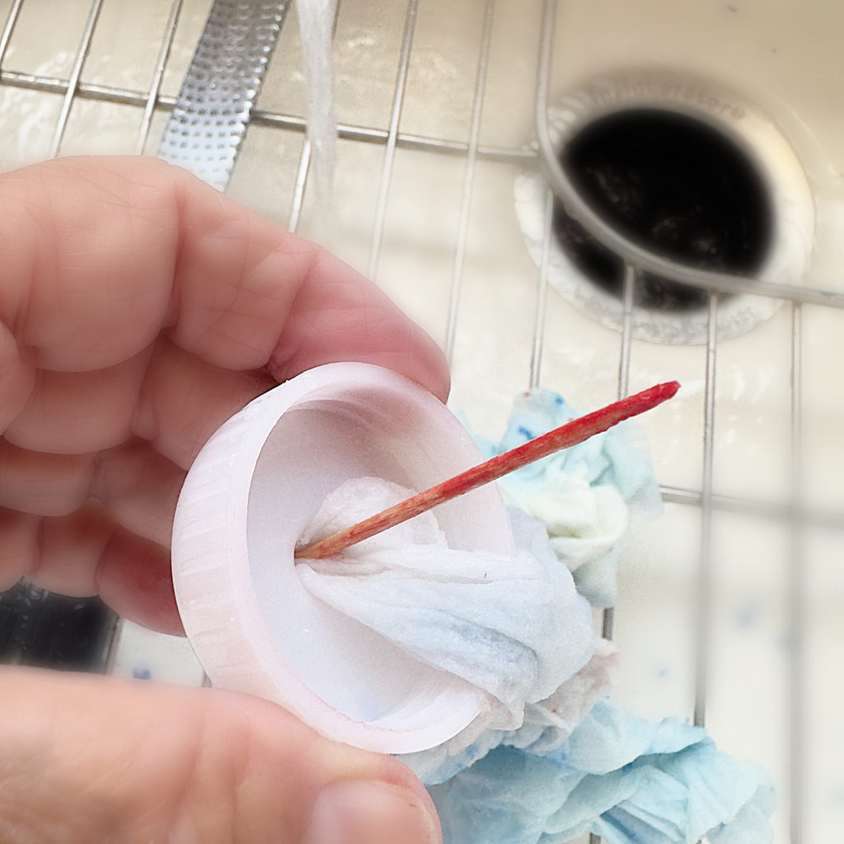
From the lens, the dark drain hole is about 544 mm away.
Edge to edge, the dark drain hole spans 85 mm.
The sink drain is roughly 103 mm across.
From the viewpoint of this photo, the sink drain is 544 mm away.
A straight line from the dark drain hole at <665, 202> to the sink drain at <670, 201> would be 2 mm long.
